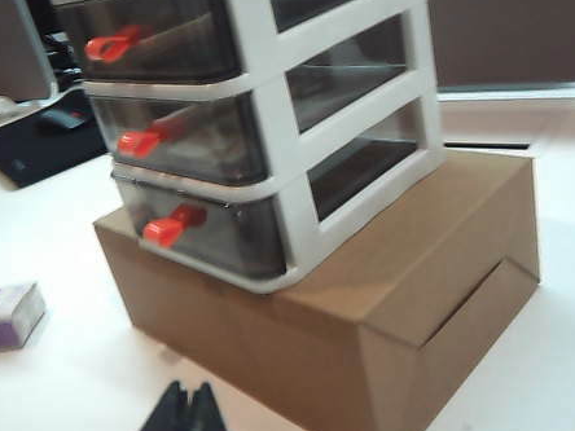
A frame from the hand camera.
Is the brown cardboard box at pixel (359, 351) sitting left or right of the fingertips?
right
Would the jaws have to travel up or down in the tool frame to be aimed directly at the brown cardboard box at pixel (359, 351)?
down
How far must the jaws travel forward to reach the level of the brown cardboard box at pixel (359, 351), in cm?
12
